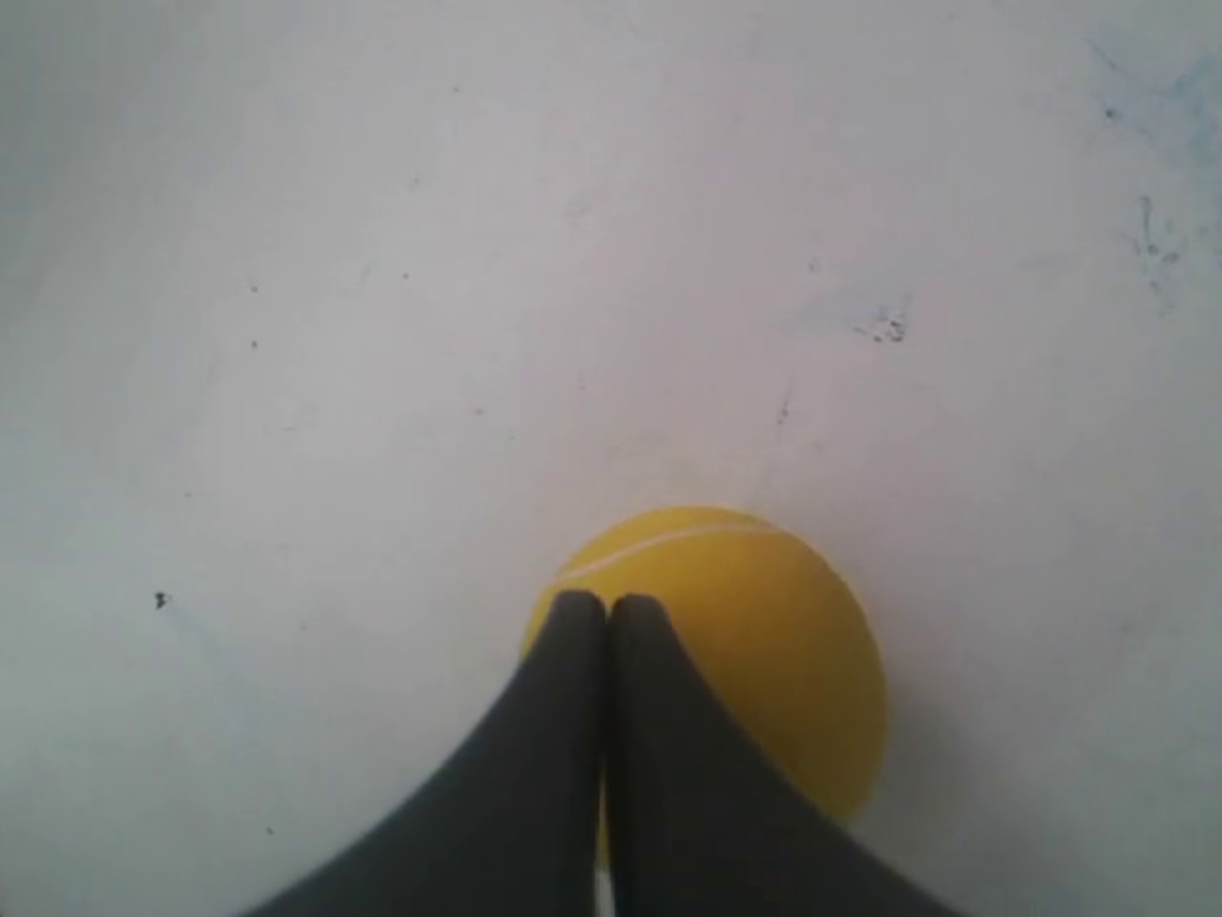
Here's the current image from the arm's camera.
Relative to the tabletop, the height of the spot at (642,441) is 0.0 in.
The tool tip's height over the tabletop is 2.7 in.
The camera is 7.4 in above the tabletop.
